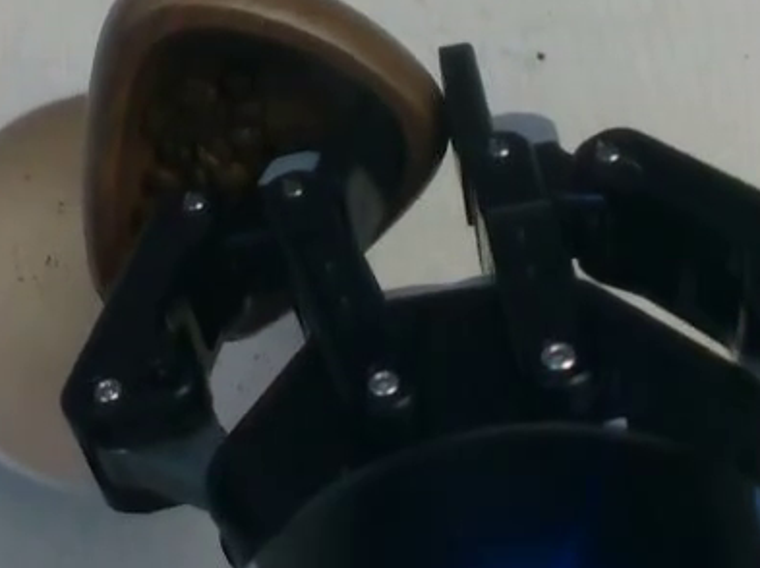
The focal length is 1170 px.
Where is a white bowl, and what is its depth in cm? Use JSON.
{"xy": [0, 306], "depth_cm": 38.2}
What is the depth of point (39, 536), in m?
0.401
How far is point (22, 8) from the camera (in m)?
0.385
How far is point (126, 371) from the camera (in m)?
0.161
